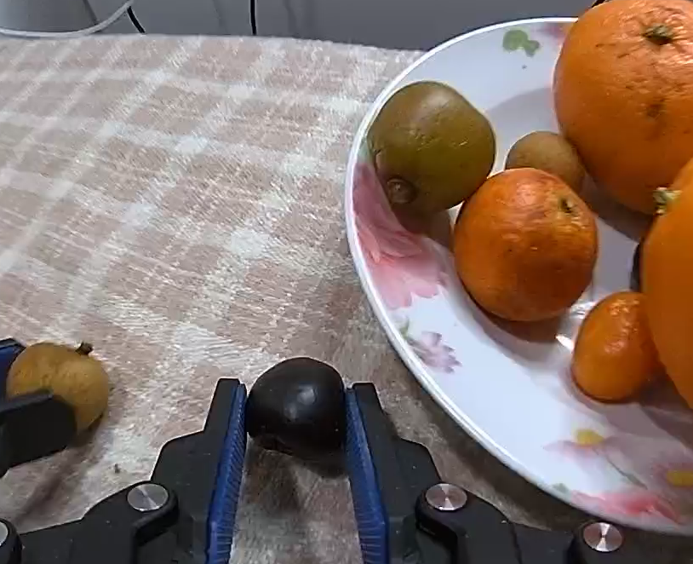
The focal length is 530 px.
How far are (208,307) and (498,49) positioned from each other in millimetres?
134

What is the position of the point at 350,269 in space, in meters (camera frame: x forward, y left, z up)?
(0.160, -0.001, 0.004)

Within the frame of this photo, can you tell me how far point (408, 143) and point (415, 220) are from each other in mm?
23

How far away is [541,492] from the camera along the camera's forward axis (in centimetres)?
11.7

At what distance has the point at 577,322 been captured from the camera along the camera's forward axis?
136 millimetres

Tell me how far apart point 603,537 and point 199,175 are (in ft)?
0.571

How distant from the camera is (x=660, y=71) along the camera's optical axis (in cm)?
11.2

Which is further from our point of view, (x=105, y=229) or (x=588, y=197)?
(x=105, y=229)

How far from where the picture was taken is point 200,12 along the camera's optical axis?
41.6 centimetres

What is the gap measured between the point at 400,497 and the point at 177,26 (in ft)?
1.574

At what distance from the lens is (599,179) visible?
0.140 metres

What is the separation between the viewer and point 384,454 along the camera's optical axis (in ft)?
0.307

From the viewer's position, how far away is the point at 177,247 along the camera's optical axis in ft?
0.563

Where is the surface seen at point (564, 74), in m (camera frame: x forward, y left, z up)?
(0.138, -0.066, 0.060)

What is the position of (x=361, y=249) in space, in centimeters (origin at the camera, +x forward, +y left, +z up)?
(12.0, -0.3, 0.8)

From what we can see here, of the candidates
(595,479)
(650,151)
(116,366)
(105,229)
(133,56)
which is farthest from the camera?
(133,56)

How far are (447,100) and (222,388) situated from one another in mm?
87

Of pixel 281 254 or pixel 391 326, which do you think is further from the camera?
pixel 281 254

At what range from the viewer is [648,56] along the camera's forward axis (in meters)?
0.115

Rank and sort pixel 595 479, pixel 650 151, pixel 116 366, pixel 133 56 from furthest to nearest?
1. pixel 133 56
2. pixel 116 366
3. pixel 650 151
4. pixel 595 479

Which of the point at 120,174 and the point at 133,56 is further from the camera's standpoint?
the point at 133,56

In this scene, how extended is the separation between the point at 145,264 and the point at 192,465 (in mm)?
99

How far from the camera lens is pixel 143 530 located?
0.224 ft
